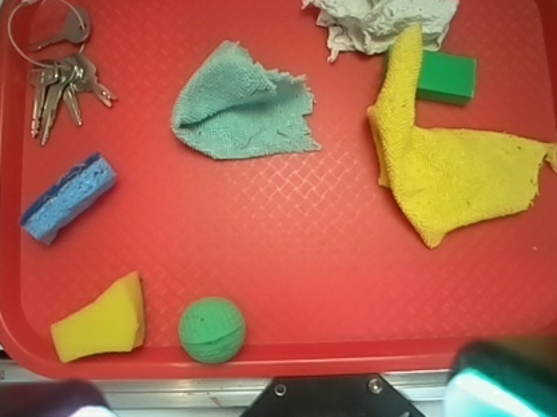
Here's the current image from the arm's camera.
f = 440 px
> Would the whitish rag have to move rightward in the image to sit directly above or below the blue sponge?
no
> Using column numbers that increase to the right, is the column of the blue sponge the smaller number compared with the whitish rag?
yes
